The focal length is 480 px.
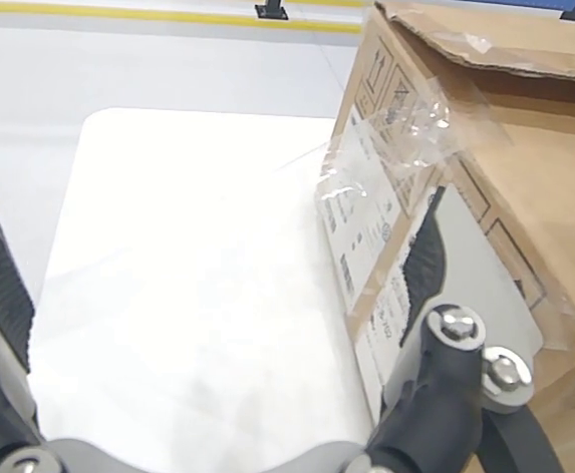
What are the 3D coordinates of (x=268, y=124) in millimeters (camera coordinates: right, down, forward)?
(-17, -109, 463)

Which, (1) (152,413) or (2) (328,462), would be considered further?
(1) (152,413)

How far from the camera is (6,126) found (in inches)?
49.05

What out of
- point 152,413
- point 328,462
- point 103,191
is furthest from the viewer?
point 103,191

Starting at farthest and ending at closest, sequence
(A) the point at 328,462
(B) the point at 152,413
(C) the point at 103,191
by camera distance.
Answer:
(C) the point at 103,191
(B) the point at 152,413
(A) the point at 328,462

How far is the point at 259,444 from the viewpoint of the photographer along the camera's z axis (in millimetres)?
270

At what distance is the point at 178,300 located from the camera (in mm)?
317

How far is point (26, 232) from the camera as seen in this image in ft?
3.366

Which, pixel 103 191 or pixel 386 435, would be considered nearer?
pixel 386 435

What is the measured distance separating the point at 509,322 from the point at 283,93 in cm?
163.3

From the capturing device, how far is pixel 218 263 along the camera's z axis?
0.343m

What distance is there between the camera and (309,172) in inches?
16.76

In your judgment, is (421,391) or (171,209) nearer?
(421,391)

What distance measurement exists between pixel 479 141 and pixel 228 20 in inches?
78.53

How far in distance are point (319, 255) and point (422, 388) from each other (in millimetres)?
281

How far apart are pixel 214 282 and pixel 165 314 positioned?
42 millimetres

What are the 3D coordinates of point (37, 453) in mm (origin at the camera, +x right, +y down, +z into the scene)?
(-33, 30, 63)

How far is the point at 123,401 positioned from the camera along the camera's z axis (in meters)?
0.267

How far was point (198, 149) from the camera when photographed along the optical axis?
1.377ft

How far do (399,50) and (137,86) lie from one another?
146.9 cm

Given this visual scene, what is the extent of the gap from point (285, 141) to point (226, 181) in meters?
0.084

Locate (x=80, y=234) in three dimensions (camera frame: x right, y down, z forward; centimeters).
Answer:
(-14.9, 0.0, 33.3)

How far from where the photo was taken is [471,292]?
10.1cm
